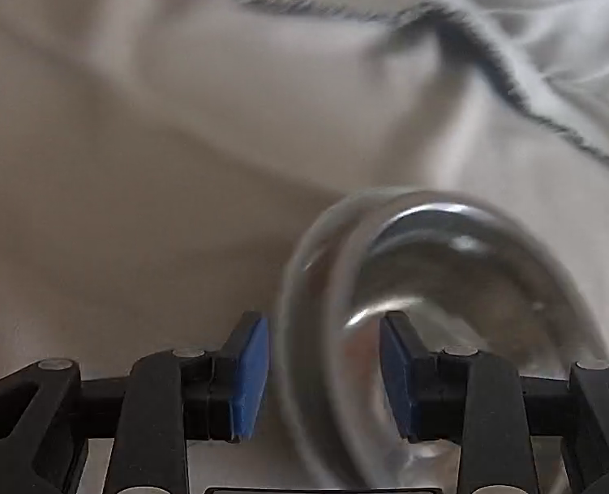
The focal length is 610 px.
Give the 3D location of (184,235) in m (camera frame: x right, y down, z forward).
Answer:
(-0.055, -0.005, 0.274)

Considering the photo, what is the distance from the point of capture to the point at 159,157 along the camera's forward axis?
28.7 cm

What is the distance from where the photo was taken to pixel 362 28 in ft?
1.36

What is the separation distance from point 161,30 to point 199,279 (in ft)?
0.51

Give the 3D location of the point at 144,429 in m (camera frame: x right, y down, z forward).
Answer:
(-0.022, 0.026, 0.081)

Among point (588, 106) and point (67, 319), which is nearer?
point (67, 319)

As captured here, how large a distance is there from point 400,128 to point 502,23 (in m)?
0.23

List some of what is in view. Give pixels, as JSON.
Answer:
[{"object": "steel bowl", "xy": [449, 293]}]

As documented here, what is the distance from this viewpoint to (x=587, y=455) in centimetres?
7.9

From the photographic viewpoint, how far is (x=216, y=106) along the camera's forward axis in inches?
12.54

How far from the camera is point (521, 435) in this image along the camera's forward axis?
7.8cm

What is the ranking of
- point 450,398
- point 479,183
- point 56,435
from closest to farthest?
point 56,435
point 450,398
point 479,183

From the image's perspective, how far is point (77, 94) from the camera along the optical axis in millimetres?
284

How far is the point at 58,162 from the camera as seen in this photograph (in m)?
0.26

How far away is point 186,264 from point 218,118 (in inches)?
3.53

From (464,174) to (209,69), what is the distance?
7.21 inches

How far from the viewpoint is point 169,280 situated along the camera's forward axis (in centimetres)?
26.0

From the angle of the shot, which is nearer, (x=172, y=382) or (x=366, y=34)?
(x=172, y=382)
